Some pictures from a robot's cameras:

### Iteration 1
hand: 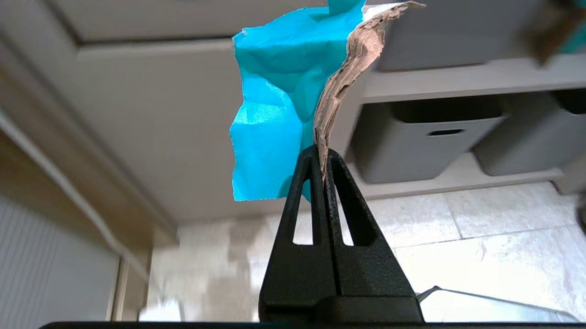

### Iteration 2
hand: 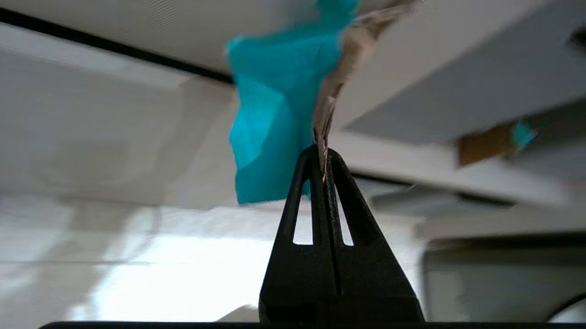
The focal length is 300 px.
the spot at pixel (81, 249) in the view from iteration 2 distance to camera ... 25.6 inches
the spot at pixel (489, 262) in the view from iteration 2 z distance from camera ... 31.9 inches
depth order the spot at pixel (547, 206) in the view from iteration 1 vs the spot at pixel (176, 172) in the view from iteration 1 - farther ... the spot at pixel (547, 206) in the view from iteration 1
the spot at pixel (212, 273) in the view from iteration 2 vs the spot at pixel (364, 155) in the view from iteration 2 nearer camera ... the spot at pixel (364, 155) in the view from iteration 2
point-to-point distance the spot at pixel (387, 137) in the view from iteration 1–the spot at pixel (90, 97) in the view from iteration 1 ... 21.4 inches
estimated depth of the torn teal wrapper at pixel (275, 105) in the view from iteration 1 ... 5.4 inches
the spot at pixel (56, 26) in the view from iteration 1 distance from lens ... 12.2 inches
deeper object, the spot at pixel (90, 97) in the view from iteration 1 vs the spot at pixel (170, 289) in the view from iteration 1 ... the spot at pixel (170, 289) in the view from iteration 1
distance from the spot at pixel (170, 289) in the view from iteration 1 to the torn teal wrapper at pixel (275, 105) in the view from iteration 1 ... 32.7 inches
